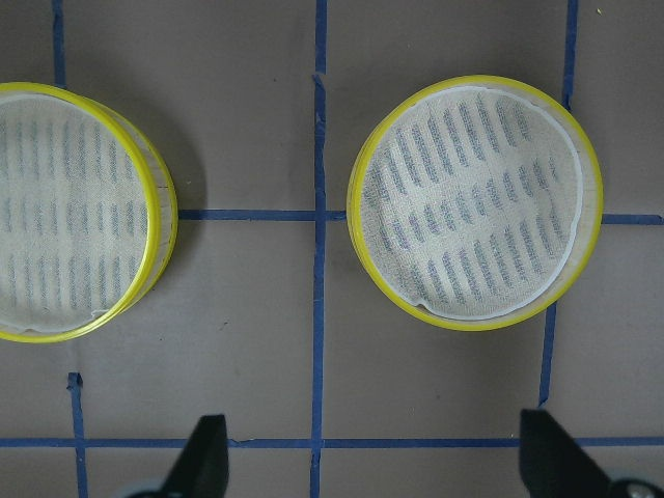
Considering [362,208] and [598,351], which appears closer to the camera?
[362,208]

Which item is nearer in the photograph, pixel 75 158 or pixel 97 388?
pixel 75 158

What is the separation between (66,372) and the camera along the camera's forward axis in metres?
0.487

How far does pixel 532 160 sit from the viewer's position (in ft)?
1.465

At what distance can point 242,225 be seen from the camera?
1.550ft

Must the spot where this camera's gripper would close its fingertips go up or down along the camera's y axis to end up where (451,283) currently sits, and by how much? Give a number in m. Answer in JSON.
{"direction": "up", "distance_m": 0.025}

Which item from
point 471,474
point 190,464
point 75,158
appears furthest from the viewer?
point 471,474

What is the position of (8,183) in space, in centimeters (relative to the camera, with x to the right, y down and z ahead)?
(-29.1, -5.9, 43.0)

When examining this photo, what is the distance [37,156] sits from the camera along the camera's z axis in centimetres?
42.8

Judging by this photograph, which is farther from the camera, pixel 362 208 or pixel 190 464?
pixel 362 208

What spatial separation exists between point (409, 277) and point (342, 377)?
0.128 meters

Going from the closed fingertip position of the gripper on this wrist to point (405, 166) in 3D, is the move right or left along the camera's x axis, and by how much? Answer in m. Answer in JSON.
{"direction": "right", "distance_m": 0.054}

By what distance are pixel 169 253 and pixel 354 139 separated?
20.8 centimetres

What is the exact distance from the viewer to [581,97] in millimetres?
465

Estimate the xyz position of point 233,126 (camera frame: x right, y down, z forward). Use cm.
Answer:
(-9.5, -11.7, 45.9)

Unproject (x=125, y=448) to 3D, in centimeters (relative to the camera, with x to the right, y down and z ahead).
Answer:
(-21.7, 20.8, 50.1)

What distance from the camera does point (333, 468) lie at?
0.510 metres

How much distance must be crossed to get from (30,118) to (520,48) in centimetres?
45.0

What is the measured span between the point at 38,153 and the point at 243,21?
21.9 cm

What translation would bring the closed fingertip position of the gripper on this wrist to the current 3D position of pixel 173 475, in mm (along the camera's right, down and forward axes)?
(-49, -5, -48)

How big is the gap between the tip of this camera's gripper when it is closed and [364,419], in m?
0.364

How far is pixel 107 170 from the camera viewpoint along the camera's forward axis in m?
0.434

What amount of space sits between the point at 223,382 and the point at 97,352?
13.0 centimetres

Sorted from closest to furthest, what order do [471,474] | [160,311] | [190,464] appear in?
[190,464] → [160,311] → [471,474]

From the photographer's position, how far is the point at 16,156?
42.7 cm

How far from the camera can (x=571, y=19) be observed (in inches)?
17.88

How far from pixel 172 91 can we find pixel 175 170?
7.3 centimetres
